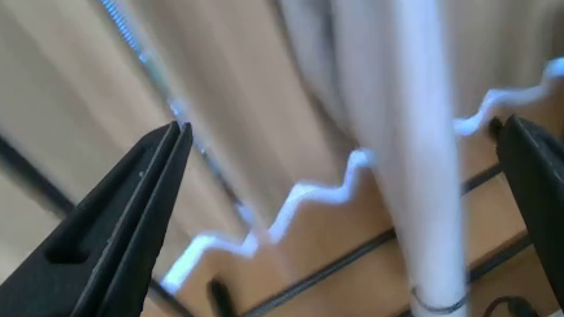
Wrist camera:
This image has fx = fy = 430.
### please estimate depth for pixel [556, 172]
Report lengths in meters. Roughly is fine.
0.13 m

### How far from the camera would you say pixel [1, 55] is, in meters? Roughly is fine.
0.57 m

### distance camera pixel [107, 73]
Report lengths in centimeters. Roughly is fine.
61 cm

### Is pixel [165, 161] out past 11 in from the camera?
no

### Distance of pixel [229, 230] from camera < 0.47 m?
no

